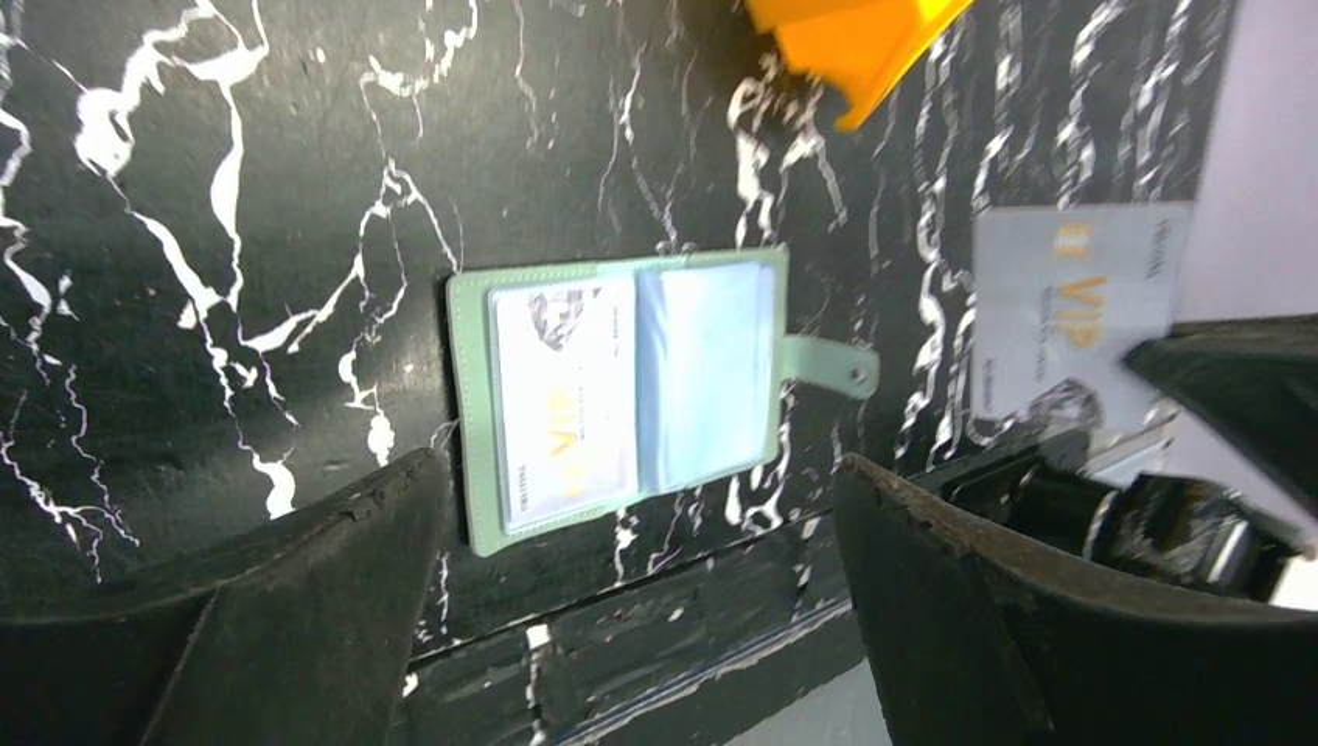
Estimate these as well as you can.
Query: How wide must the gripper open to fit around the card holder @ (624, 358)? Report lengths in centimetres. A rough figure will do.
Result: Close to 10 centimetres.
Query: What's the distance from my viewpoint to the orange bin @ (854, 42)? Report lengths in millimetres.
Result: Its depth is about 247 millimetres.
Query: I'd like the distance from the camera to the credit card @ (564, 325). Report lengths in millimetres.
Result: It's 247 millimetres away.
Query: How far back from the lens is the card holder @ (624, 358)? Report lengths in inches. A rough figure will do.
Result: Depth: 10 inches.
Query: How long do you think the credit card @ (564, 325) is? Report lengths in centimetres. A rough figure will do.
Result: I'd say 9 centimetres.
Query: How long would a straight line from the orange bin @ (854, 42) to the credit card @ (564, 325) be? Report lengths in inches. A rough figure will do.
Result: Approximately 6 inches.
